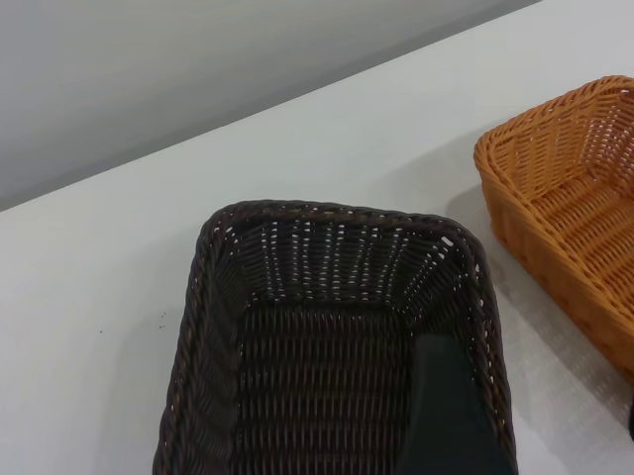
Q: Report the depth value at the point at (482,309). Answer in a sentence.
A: The distance from the camera to the point at (482,309) is 410 millimetres.
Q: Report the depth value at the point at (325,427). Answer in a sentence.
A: The distance from the camera to the point at (325,427) is 445 millimetres.
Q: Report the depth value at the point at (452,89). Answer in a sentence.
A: The distance from the camera to the point at (452,89) is 691 millimetres.
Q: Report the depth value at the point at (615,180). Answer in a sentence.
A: The distance from the camera to the point at (615,180) is 602 millimetres.
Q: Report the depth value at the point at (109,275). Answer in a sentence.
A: The distance from the camera to the point at (109,275) is 528 millimetres.
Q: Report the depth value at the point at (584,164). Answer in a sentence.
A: The distance from the camera to the point at (584,164) is 611 millimetres.
